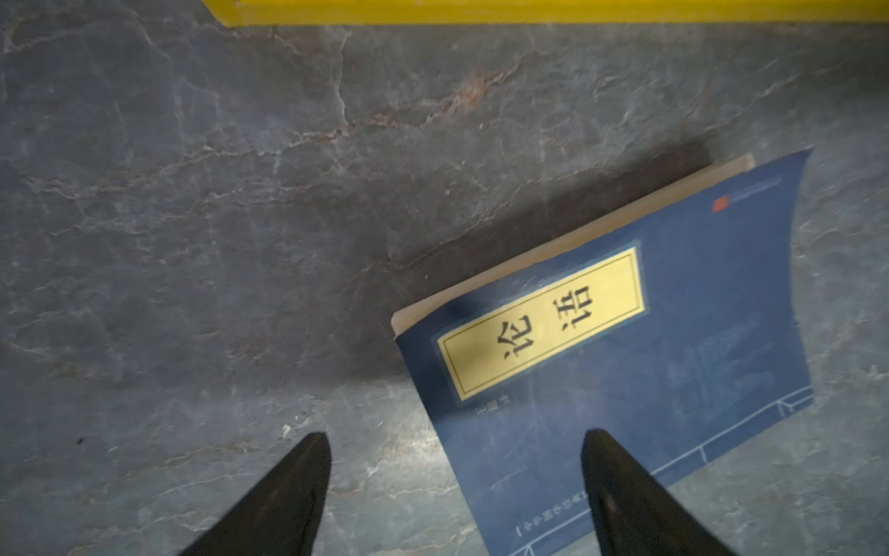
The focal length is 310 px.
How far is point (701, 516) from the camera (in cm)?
17.0
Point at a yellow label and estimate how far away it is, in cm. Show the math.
Location: (543, 323)
Opposite edges: (449, 369), (639, 275)
Size in the image = √((639 − 449)² + (369 − 275)²) = 212 px
Actual size ≈ 9.1 cm
Distance = focal length × actual size / size in the image = 310 × 9.1 / 212 = 13.3 cm
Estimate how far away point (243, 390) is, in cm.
14.2
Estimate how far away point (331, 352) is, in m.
0.146
